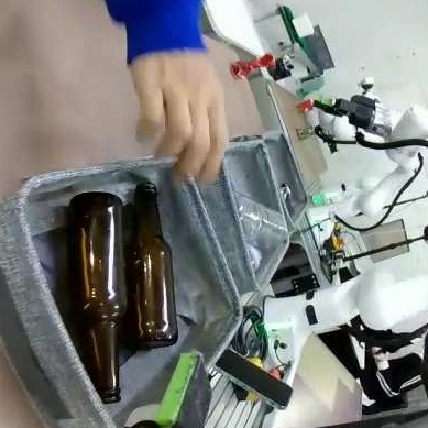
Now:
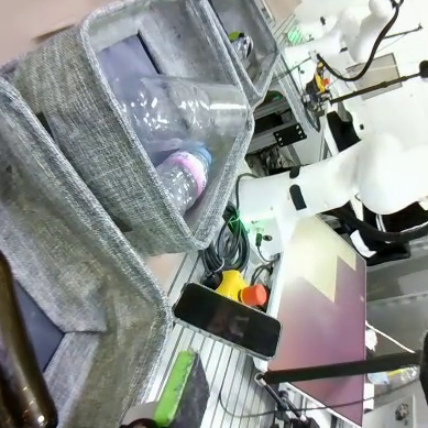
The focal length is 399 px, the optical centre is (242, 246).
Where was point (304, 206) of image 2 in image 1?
[315, 322]
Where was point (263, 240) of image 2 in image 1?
[279, 347]
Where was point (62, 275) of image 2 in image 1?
[181, 282]
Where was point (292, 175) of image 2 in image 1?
[307, 297]
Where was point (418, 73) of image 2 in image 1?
[423, 236]
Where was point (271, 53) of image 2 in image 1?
[301, 202]
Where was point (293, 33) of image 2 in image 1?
[316, 197]
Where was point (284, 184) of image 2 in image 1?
[301, 303]
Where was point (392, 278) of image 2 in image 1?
out of view
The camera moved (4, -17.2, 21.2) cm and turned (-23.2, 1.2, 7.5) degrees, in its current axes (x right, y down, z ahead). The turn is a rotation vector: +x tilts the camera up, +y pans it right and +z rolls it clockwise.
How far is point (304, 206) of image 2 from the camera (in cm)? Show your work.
Same point in image 1: (315, 322)
Lens distortion: small
With the camera's turn undone = (315, 322) rotated by (23.2, -1.2, -7.5) degrees = (306, 149)
Disparity in y = 149 - 206 = -57 px
Pixels from centre = 149 - 246 = -97 px
Depth = (focal length * move down - pixels from centre * move ahead) / disparity = (399 * (-17.2) - (-97) * 21.2) / (-57) = (-6862.8 - (-2056.4)) / (-57) = -4806.4 / (-57) = 84.3 cm
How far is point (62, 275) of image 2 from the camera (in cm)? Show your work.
Same point in image 1: (181, 282)
Lens distortion: too large to triangulate
Depth ~ 28.5 cm
